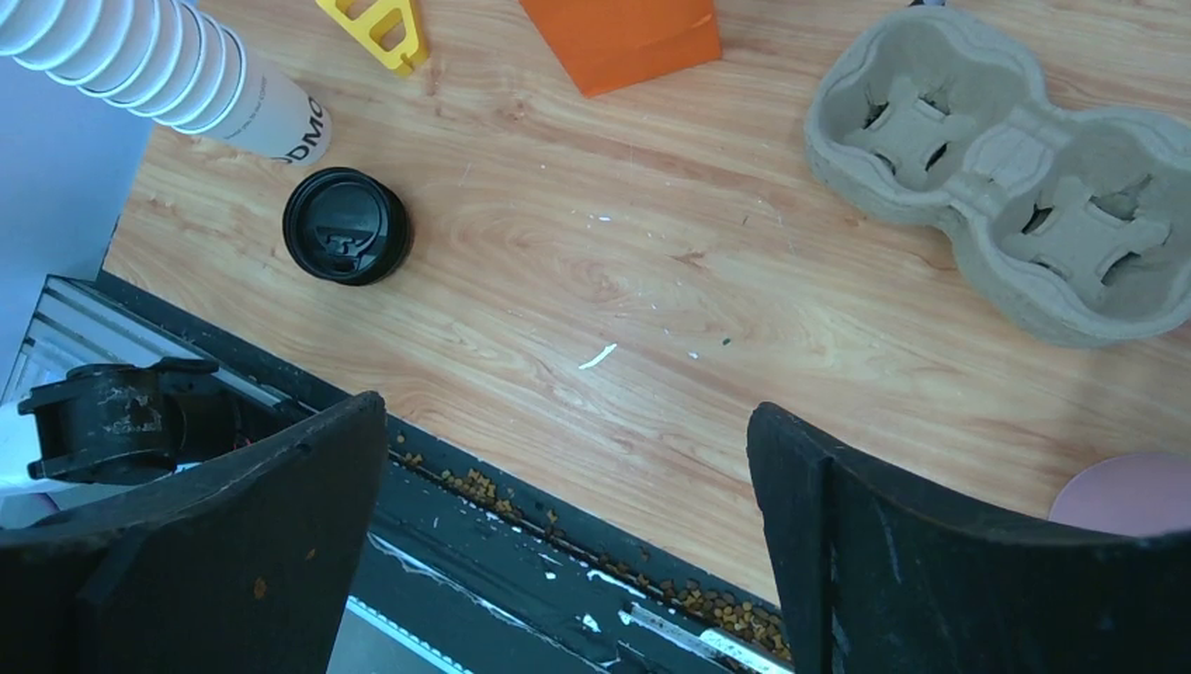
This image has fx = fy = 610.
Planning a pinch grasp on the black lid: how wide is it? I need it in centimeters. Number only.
10.3
